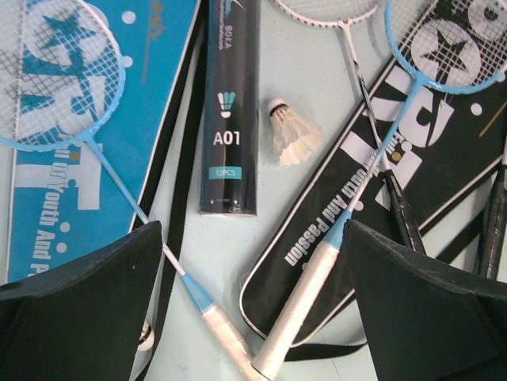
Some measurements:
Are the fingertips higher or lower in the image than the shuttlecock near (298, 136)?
Lower
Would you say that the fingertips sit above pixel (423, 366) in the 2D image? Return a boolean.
True
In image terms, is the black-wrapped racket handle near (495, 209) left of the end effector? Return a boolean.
False
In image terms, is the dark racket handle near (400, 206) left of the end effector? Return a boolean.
False
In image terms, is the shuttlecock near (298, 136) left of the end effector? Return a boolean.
False
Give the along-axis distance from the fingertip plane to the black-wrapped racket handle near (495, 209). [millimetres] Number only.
149
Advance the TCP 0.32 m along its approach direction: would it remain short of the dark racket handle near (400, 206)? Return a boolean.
False
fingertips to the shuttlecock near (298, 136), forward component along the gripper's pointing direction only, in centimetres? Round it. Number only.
18
